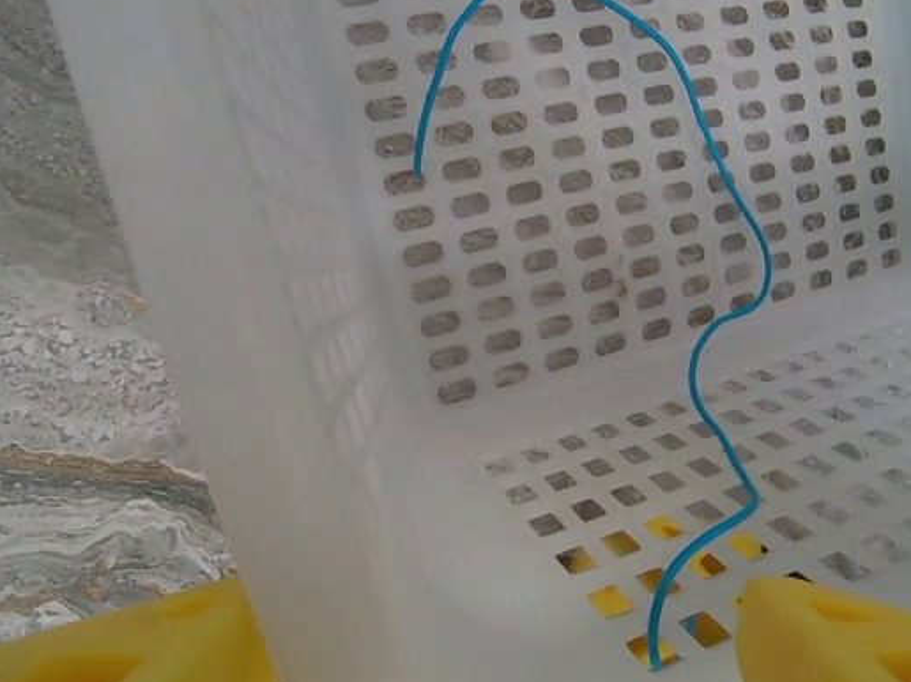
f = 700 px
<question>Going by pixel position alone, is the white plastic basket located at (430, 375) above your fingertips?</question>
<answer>yes</answer>
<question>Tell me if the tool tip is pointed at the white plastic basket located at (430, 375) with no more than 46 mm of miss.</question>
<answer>yes</answer>
